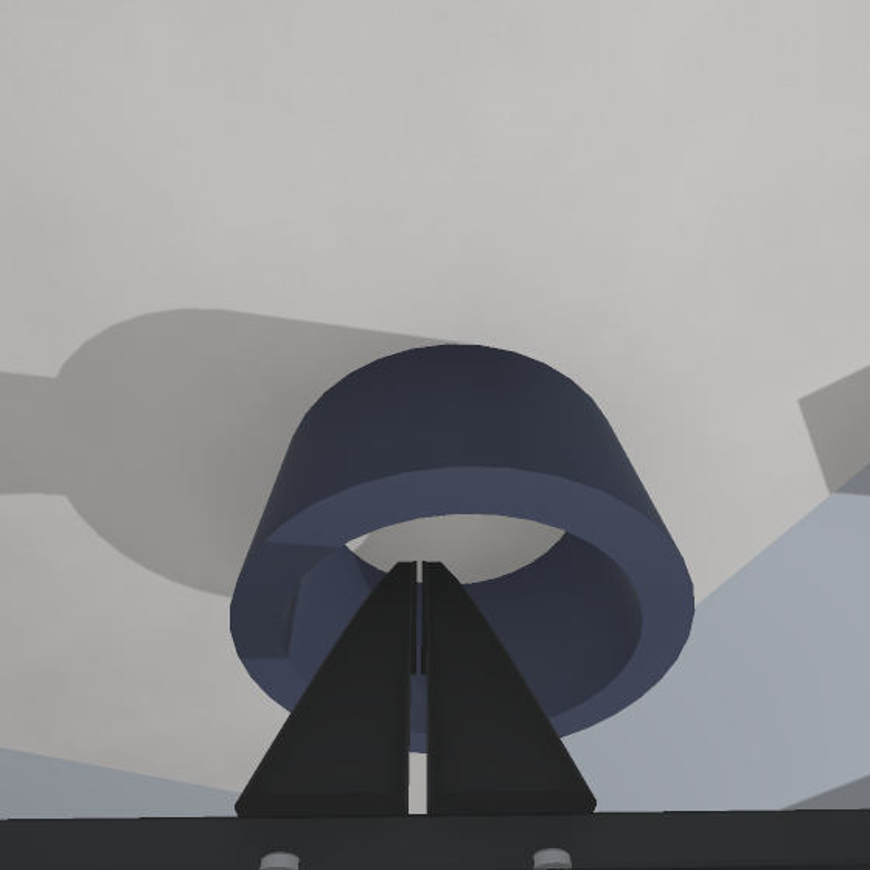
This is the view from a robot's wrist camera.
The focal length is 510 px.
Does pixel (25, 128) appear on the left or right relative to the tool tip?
left
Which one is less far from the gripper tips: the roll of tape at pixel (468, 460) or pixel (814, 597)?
roll of tape
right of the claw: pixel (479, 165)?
Yes
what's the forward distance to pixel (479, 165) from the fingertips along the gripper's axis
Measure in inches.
1.4
